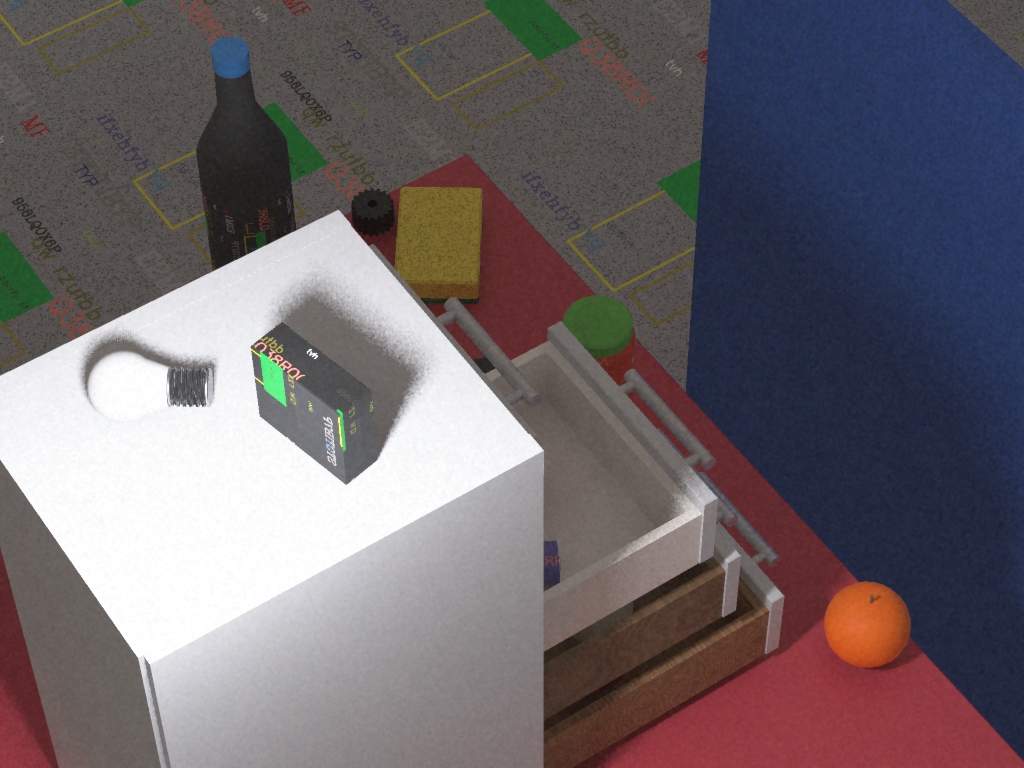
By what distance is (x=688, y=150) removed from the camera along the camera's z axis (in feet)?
11.178

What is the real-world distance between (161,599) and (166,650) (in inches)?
1.47

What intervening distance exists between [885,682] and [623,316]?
0.361 m

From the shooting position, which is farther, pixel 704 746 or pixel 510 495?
pixel 704 746

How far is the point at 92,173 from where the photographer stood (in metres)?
3.392

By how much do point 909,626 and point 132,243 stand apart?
1418mm

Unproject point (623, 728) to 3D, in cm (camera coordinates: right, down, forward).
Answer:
(8.6, 26.5, 213.8)

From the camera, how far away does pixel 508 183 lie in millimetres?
3376

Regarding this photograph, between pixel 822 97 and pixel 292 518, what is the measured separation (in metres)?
0.993

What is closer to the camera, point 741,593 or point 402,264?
point 741,593

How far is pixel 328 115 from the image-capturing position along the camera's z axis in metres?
3.449

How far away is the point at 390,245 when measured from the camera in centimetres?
248.7

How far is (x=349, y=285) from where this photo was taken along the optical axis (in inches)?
71.92

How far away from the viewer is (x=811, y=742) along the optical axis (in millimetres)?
2163

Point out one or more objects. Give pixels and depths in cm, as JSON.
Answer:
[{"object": "sponge", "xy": [440, 242], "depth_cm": 244.9}, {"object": "bulb", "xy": [144, 386], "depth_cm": 172.9}]

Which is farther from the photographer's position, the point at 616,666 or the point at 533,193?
the point at 533,193

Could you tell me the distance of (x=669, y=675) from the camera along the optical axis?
212.2cm

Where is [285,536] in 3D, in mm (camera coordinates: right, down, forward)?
(-139, 93, 1701)
